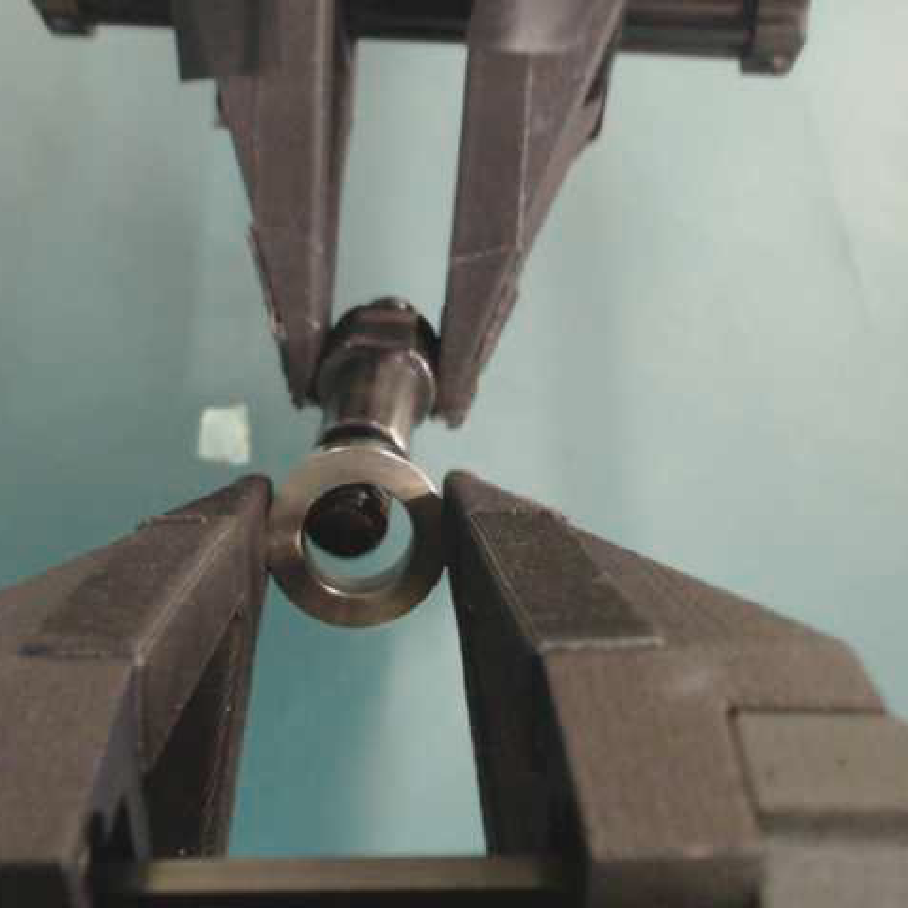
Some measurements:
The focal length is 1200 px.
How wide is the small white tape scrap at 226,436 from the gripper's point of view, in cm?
1.2 cm

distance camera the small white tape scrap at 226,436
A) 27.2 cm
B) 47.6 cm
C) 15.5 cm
A)

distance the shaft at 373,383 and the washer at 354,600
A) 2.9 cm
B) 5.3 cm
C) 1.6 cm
A)

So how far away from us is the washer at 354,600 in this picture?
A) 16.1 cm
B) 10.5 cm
A)

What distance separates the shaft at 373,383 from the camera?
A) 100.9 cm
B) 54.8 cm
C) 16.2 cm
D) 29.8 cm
C)

